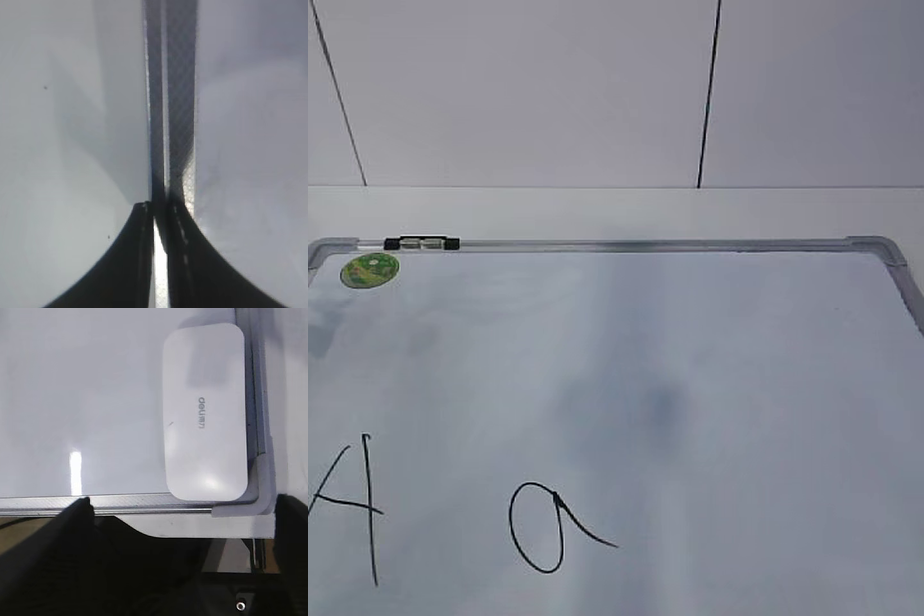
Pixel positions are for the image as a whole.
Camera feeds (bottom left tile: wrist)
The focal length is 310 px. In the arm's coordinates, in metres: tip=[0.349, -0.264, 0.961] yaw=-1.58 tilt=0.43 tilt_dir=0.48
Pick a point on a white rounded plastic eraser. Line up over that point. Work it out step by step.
White rounded plastic eraser: at (204, 411)
Spot straight below the gripper: (211, 477)
Offset right in the picture ~ -0.004 m
Offset up in the picture ~ 0.048 m
Picture right, in the arm's axes = (cos(yaw), sin(yaw)) = (cos(-1.58), sin(-1.58)) = (-0.009, -1.000)
Picture up, in the arm's axes = (-sin(yaw), cos(yaw)) = (1.000, -0.009)
Move = offset right * picture right + offset up * picture up = -0.004 * (-0.009, -1.000) + 0.048 * (1.000, -0.009) = (0.048, 0.004) m
New position = tip + move = (0.349, -0.264) + (0.048, 0.004) = (0.397, -0.260) m
Distance to move = sqrt(0.048**2 + 0.004**2) = 0.048 m
Lined up before moving (within 0.02 m)? 0.048 >= 0.02, so no
